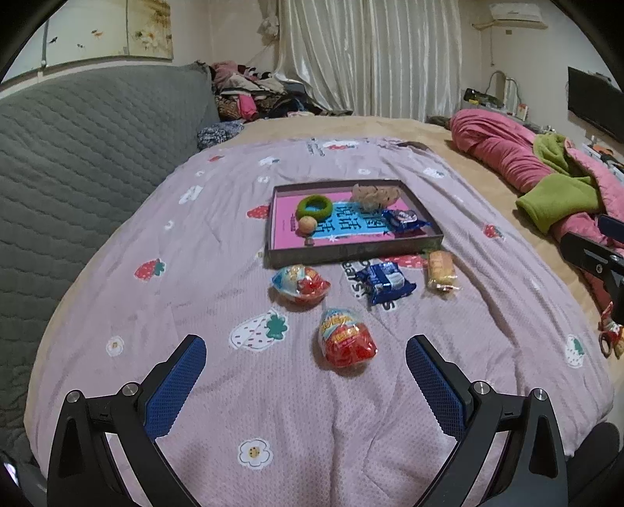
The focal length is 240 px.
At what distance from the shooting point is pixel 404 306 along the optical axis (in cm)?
29.9

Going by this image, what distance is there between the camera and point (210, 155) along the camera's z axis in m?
0.826

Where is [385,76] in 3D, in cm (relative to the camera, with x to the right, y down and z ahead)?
(85.7, -210.9, 194.2)

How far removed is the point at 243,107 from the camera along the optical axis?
145.0 cm

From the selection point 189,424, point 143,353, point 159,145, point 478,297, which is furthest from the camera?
point 159,145

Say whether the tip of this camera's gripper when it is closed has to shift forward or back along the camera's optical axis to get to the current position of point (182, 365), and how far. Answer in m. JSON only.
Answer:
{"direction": "back", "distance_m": 0.046}

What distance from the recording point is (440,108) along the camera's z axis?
2.196 meters

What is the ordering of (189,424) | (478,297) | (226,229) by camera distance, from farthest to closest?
(226,229), (478,297), (189,424)

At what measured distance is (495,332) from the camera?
0.807 feet

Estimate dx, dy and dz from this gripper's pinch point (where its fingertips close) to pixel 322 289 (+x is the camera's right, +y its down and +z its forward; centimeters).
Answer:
(1.9, -0.6, 17.9)

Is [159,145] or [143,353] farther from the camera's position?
[159,145]

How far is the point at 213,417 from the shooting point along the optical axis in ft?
0.661

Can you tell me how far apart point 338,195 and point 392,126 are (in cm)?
99.9

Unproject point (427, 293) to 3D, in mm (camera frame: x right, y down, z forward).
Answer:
(168, 37, 309)

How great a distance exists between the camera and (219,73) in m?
1.358

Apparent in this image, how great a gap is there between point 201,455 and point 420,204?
54.4 centimetres

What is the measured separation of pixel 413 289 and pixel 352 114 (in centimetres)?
255.0

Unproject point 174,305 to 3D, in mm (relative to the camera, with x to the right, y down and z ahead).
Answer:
(-195, 56, 313)

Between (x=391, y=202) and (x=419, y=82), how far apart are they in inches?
109.65

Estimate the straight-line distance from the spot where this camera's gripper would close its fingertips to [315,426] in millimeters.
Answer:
138

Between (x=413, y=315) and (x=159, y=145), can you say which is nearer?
(x=413, y=315)

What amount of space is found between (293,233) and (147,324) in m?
0.294

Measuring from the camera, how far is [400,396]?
21.0 centimetres

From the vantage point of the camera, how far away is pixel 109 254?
0.406m

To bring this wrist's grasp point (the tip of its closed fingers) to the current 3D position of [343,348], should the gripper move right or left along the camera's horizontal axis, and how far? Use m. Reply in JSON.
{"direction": "right", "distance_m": 0.035}

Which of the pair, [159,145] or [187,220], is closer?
[187,220]

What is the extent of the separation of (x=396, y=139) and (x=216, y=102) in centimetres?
138.9
